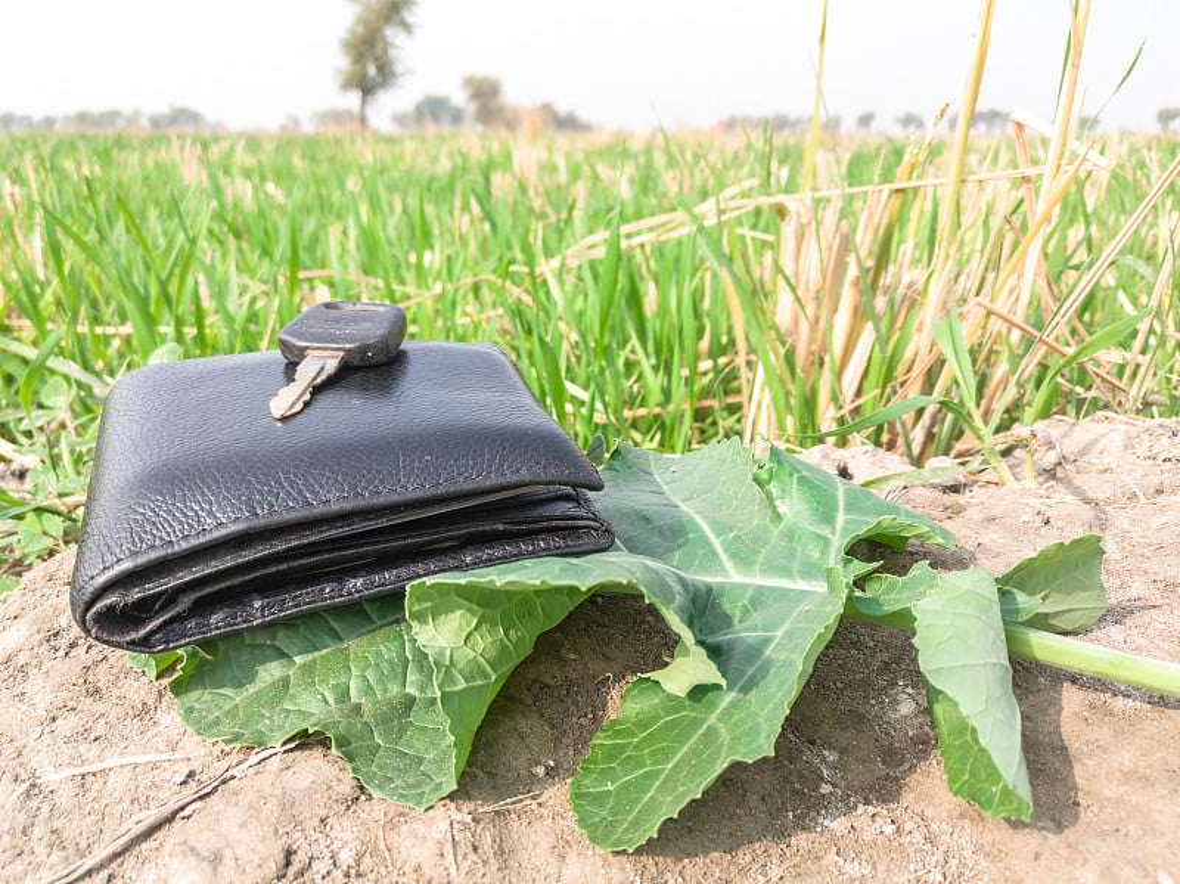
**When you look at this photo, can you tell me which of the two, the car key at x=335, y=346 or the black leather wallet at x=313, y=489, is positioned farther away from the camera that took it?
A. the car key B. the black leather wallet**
A

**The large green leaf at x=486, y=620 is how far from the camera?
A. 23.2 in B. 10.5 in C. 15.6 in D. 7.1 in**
B

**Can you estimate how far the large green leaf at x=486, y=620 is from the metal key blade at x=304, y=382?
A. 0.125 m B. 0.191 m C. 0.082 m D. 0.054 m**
C

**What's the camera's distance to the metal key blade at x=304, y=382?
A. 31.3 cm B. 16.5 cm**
A

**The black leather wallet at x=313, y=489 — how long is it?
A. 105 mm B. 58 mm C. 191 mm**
A

